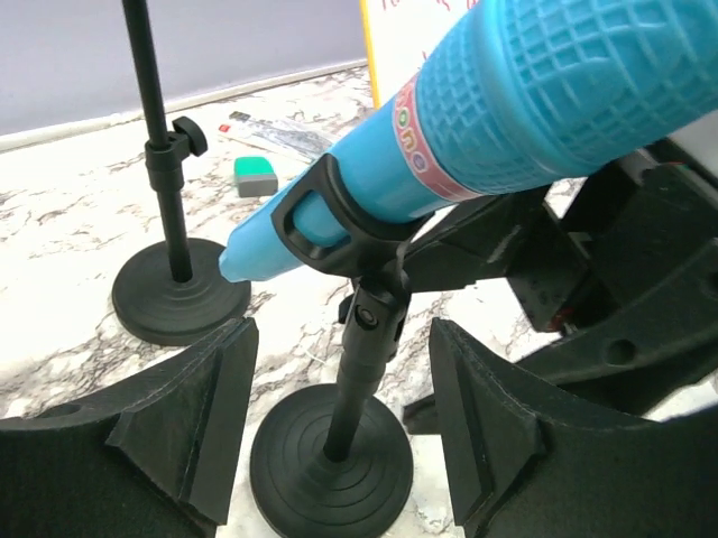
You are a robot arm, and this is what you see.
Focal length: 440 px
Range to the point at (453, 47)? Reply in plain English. Somewhere near 3.5 inches.
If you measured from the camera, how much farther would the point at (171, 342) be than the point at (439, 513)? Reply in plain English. It's 1.8 inches farther away.
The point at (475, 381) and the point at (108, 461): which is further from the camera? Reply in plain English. That's the point at (475, 381).
